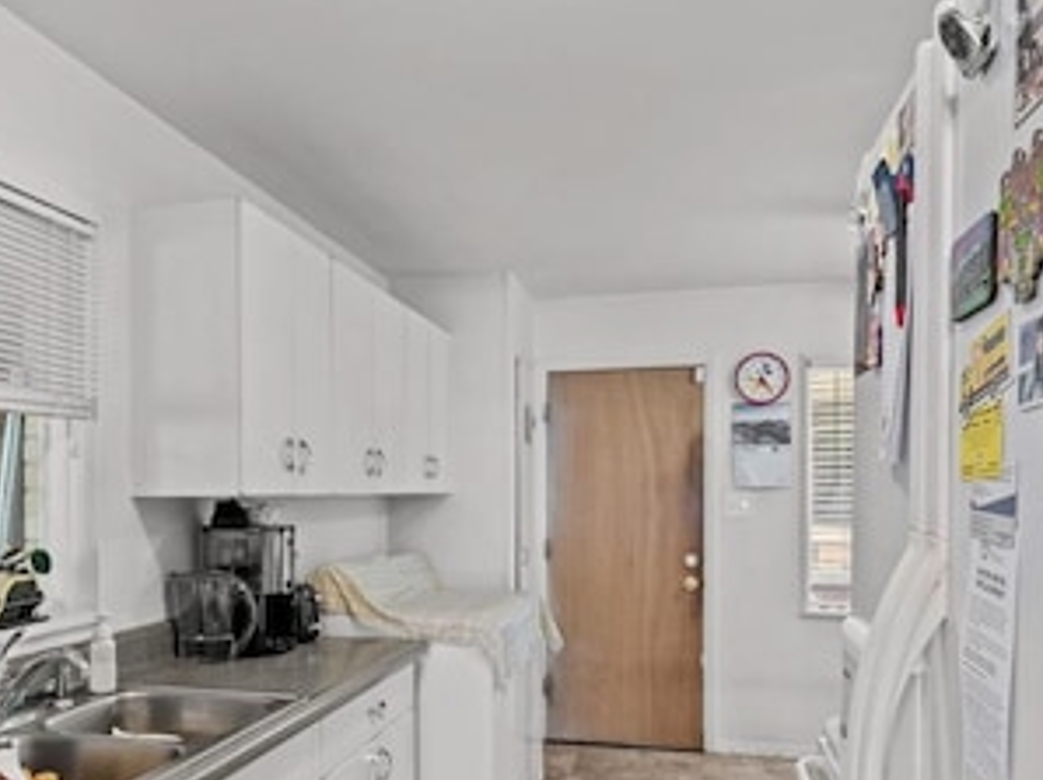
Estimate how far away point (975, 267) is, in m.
0.861
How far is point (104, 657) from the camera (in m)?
2.328
